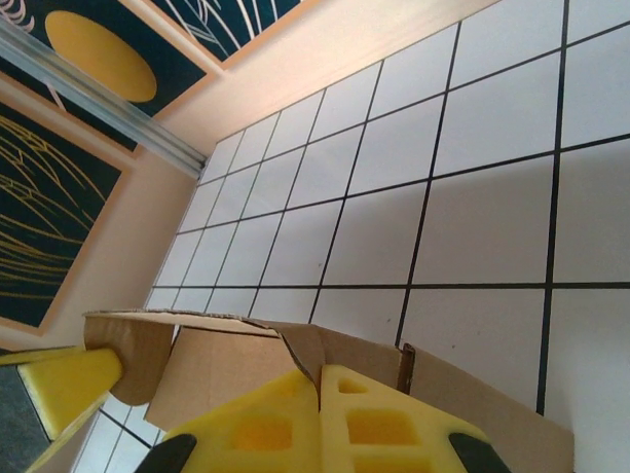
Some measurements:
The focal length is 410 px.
viewer distance to the surface at x=575, y=48 = 0.313 meters.
viewer distance to the surface at x=220, y=204 = 0.643 meters.
sensor-to-surface at x=555, y=466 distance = 0.184 meters.
deeper object, the paper box at x=218, y=367 vs the surface at x=349, y=307 = The surface at x=349, y=307.
measured depth of the surface at x=125, y=91 = 0.717 meters.
dist the surface at x=297, y=336 to the paper box at x=218, y=367 = 0.098 meters.
